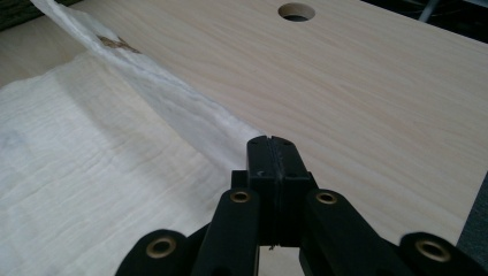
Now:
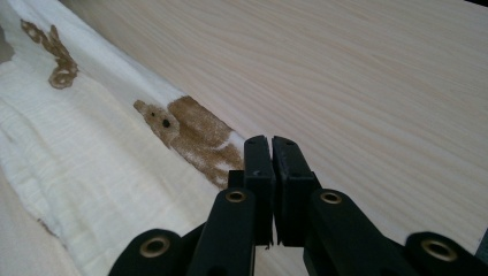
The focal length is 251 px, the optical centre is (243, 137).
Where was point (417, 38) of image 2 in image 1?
[382, 66]
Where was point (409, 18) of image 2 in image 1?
[375, 44]
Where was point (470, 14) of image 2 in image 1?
[431, 40]
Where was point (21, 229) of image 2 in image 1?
out of view
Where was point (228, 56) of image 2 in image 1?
[197, 90]
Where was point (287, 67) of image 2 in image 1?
[255, 100]
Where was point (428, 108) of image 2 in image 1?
[391, 142]
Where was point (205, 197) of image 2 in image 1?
hidden
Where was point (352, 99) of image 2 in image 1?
[319, 135]
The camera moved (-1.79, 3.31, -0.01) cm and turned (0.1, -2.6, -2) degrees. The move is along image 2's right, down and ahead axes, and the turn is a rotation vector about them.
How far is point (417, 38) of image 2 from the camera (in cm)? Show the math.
In image 1: (382, 66)
Lens distortion: small
Without the rotation = (382, 66) rotated by (-0.1, 2.6, 2) degrees = (400, 70)
Disparity in y = 70 − 38 = 32 px
Pixels from centre = 70 − 137 = -67 px
Depth = (focal length × move down − pixels from centre × move ahead) ÷ disparity = (251 × 3.31 − (-67) × (-0.01)) ÷ 32 = (830.81 − 0.67) ÷ 32 = 830.14 ÷ 32 = 25.9 cm
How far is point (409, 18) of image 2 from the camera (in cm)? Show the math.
In image 1: (375, 44)
Lens distortion: small
Without the rotation = (375, 44) rotated by (-0.1, 2.6, 2) degrees = (393, 47)
Disparity in y = 47 − 18 = 29 px
Pixels from centre = 47 − 137 = -90 px
Depth = (focal length × move down − pixels from centre × move ahead) ÷ disparity = (251 × 3.31 − (-90) × (-0.01)) ÷ 29 = (830.81 − 0.9) ÷ 29 = 829.91 ÷ 29 = 28.6 cm
